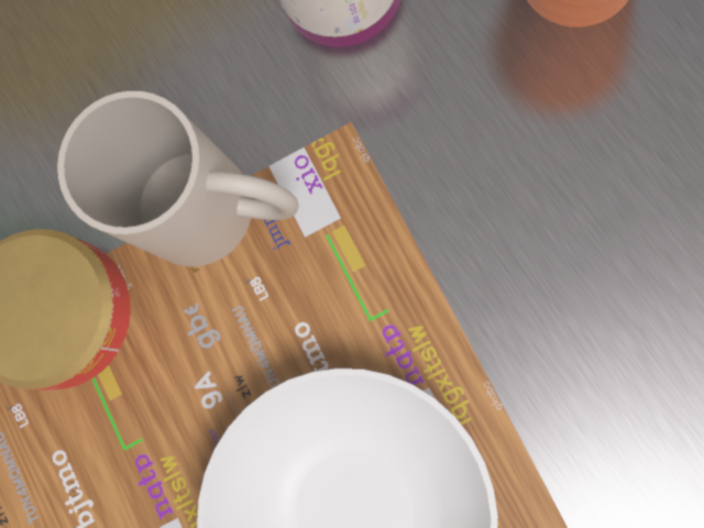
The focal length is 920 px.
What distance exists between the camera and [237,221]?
1.603 ft

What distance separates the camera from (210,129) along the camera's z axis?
1.715ft

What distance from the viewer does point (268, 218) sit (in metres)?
0.48

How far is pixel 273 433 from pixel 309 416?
2.1 cm

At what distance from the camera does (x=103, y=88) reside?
535 mm

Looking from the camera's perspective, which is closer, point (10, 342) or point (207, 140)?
point (207, 140)

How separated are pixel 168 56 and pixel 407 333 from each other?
21.2 cm

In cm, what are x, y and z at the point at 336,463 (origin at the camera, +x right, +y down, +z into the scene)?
(-0.8, 10.4, 48.2)

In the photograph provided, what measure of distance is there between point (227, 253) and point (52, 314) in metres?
0.10

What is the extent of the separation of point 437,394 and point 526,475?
0.06 m

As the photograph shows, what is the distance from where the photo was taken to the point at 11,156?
53.6 cm

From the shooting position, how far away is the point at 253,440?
0.47 metres

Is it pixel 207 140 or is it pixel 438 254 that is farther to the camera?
pixel 438 254

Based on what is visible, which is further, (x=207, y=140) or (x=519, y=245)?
(x=519, y=245)

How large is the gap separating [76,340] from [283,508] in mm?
139

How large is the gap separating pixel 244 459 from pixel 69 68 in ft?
0.82

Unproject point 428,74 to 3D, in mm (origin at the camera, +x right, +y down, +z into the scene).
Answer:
(42, -105, 511)

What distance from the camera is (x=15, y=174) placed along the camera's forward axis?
53.4 centimetres

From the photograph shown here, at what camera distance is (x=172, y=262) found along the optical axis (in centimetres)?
50.4

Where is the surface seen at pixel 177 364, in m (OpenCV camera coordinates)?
(-0.096, 0.055, 0.505)

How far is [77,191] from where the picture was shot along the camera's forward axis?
16.94 inches
